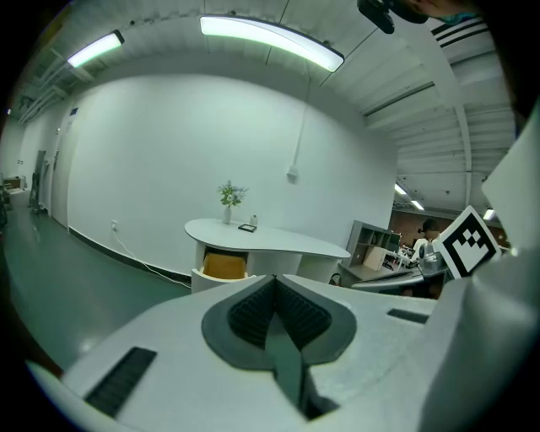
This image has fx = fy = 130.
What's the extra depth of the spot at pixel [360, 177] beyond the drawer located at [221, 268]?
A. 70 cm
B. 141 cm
A
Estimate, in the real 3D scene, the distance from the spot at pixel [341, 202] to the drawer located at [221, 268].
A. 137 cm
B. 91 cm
A
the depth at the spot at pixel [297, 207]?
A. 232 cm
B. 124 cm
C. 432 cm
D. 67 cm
B
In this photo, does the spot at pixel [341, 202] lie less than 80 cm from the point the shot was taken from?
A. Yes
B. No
B
